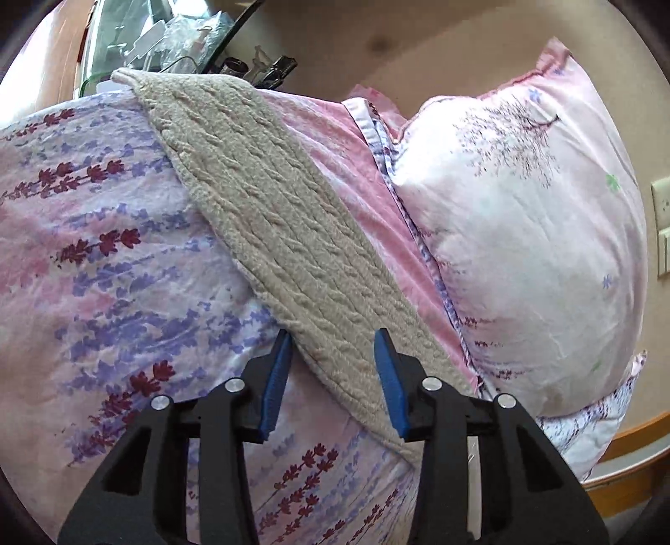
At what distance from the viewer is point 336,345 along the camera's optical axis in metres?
0.14

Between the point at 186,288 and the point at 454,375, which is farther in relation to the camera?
the point at 454,375

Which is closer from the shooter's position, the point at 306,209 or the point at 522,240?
the point at 306,209

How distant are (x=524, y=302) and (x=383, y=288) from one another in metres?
0.16

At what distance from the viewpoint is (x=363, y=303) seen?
166 millimetres

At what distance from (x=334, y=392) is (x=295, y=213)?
10.2 cm

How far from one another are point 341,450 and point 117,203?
0.17 meters

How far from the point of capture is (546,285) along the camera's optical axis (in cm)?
19.0

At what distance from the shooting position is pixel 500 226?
0.650ft

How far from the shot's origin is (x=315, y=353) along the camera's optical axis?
0.13 m

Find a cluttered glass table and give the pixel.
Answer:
[176, 37]

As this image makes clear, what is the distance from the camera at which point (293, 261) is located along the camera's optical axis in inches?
5.24

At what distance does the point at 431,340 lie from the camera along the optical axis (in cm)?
22.9

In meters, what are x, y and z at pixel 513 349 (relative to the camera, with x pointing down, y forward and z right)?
(0.087, 0.234, 0.207)

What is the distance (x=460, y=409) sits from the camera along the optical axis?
6.3cm

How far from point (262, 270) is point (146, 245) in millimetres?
55

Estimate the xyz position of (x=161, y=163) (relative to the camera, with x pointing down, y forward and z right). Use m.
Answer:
(-0.051, 0.091, -0.079)

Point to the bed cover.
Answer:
(104,251)

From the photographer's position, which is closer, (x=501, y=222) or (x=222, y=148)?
(x=222, y=148)
